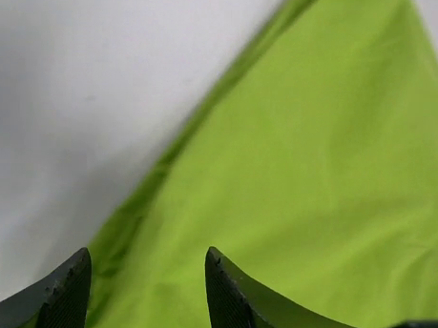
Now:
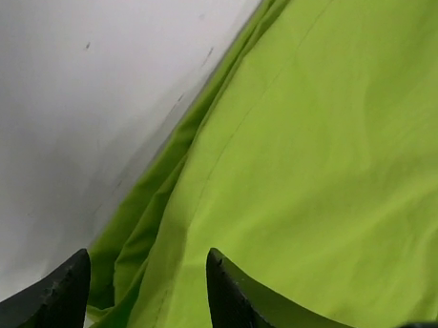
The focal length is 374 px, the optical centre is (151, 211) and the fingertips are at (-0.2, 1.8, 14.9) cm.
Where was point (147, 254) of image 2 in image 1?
[123, 269]
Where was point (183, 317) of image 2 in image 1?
out of view
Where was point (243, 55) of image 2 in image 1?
[216, 104]
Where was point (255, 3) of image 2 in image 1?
[227, 68]
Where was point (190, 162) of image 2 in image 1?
[164, 193]
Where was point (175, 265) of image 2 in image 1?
[147, 282]
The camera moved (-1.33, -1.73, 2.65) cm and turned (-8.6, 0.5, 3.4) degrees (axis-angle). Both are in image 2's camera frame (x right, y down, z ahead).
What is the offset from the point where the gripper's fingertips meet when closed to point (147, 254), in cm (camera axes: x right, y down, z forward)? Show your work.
Match in image 1: (123, 269)
Lens distortion: small
With the camera's turn undone = (123, 269) rotated by (8.6, -0.5, -3.4) degrees = (122, 214)
Shift in y = 214 - 254 = -40 px
Pixels from centre = 214 - 211 = 3 px
Depth = (focal length * move down - pixels from centre * move ahead) / shift = (374 * (-1.73) - 3 * 2.65) / (-40) = (-647.02 - 7.95) / (-40) = -654.97 / (-40) = 16.4 cm
Right of the camera = (x - centre x) * depth / focal length = (147 - 151) * 16.4 / 374 = -0.2 cm
Down from the camera = (y - centre y) * depth / focal length = (254 - 211) * 16.4 / 374 = 1.9 cm
Offset = (right, down, depth) - fingertips = (-0.2, 1.9, 16.4) - (-0.2, 1.8, 14.9) = (0.0, 0.1, 1.5) cm
Between the fingers? maybe
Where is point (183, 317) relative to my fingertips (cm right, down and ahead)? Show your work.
Match in image 1: out of view, so can't triangulate
Estimated depth ≈ 18.3 cm
Right of the camera = (x - centre x) * depth / focal length = (183 - 151) * 18.3 / 374 = 1.6 cm
Down from the camera = (y - centre y) * depth / focal length = (317 - 211) * 18.3 / 374 = 5.2 cm
Offset = (right, down, depth) - fingertips = (1.6, 5.2, 18.3) - (-0.2, 1.8, 14.9) = (1.8, 3.4, 3.4) cm
Between the fingers? no
